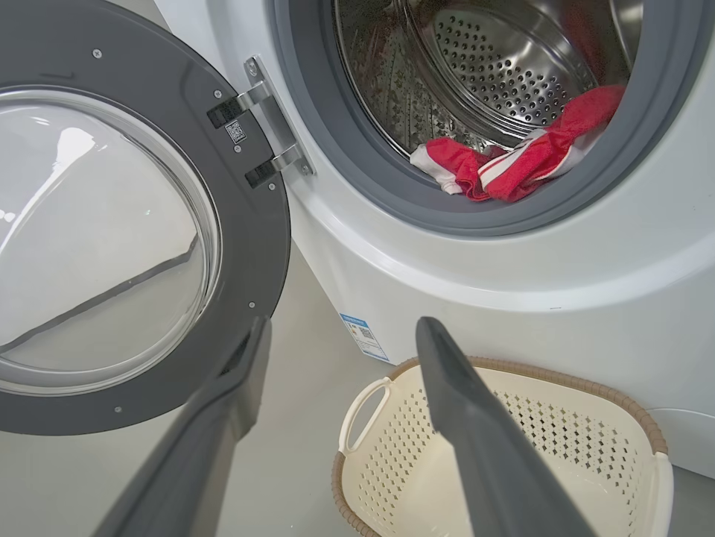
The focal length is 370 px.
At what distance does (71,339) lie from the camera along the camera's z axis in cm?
36.6

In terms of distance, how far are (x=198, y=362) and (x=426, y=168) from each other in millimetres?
339

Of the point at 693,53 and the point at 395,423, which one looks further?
the point at 395,423

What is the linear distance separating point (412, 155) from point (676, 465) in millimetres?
385

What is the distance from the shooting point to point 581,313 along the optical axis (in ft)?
1.016

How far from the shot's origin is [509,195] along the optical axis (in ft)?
1.059

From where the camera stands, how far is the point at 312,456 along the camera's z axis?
541 mm

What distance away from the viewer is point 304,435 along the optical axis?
576mm

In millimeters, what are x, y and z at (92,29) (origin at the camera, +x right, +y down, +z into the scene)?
(-227, -206, 289)

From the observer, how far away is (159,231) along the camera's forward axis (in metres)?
0.373

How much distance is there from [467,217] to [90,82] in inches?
14.14

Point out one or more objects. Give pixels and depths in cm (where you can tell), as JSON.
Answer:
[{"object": "basket", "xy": [585, 453], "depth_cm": 37.4}, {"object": "steel drum", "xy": [489, 66], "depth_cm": 50.4}, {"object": "door", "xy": [249, 246], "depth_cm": 41.1}, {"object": "clothes", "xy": [518, 157]}]

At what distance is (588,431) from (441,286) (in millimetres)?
195

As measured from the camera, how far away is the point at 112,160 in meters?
0.337

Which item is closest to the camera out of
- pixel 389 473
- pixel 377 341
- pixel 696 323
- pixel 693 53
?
pixel 693 53

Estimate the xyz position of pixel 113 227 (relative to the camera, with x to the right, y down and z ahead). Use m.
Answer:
(-0.249, -0.042, 0.353)

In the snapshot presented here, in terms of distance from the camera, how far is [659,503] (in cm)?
24.7
